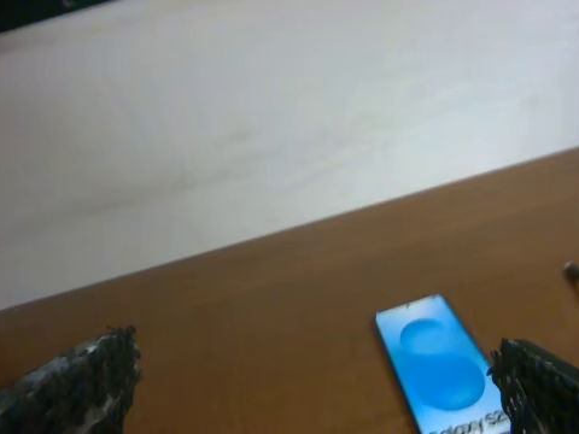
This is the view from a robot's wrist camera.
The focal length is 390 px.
(1) Would you say point <200, 35> sits under 1.1 m away from the camera?
1. No
2. Yes
Solution: 2
(2) From where this photo was taken, how far away is point <471, 271>?
1. 0.625 m
2. 0.428 m
Solution: 2
(3) Tell me the distance between the camera and point <298, 168>.
1. 0.165 m
2. 0.621 m
3. 0.085 m
4. 0.320 m
Solution: 2
(4) Tell me how far into the scene point <437, 262> sits, measured from the camera.
1. 0.463 m
2. 0.229 m
3. 0.113 m
Solution: 1
(5) Looking at this photo, what's the depth of point <274, 130>?
1. 2.675 m
2. 0.597 m
3. 0.282 m
4. 1.264 m
Solution: 2
(6) Point <395, 129> is how far from the camera?
1. 0.598 m
2. 1.940 m
3. 1.078 m
Solution: 1
